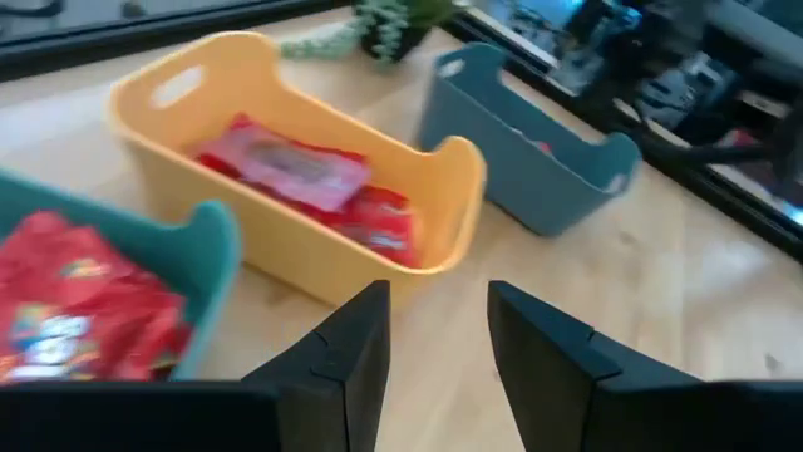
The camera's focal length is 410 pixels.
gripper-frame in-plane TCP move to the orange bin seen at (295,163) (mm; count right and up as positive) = (-88, 2)
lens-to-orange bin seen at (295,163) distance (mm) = 285
